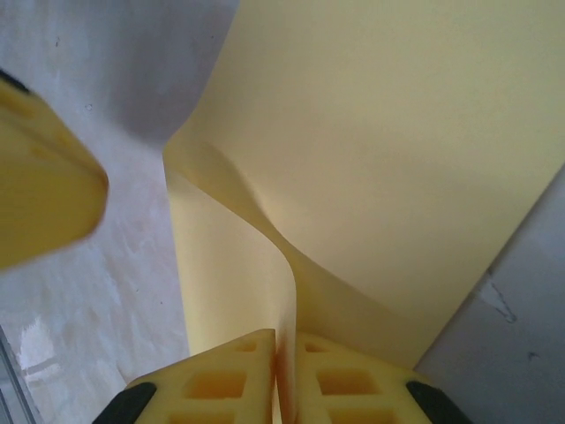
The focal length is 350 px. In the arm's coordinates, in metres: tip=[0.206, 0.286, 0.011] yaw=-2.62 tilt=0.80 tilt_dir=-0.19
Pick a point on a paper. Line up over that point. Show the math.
Paper: pixel (367, 146)
Spot straight below the gripper: (292, 343)
Offset right in the image ≈ 0.023 m
Offset up in the image ≈ 0.052 m
Image right, in the arm's axes = (cos(yaw), sin(yaw)) = (cos(-2.62), sin(-2.62)) = (-0.867, -0.498)
Image up, in the arm's axes = (-sin(yaw), cos(yaw)) = (0.498, -0.867)
Move = offset right × image right + offset up × image up = 0.023 × (-0.867, -0.498) + 0.052 × (0.498, -0.867) = (0.006, -0.057) m
Target = tip + move = (0.206, 0.286) + (0.006, -0.057) = (0.212, 0.229) m
Distance to move = √(0.006² + (-0.057)²) = 0.057 m
Lined up already (within 0.02 m)? 0.057 ≥ 0.02, so no
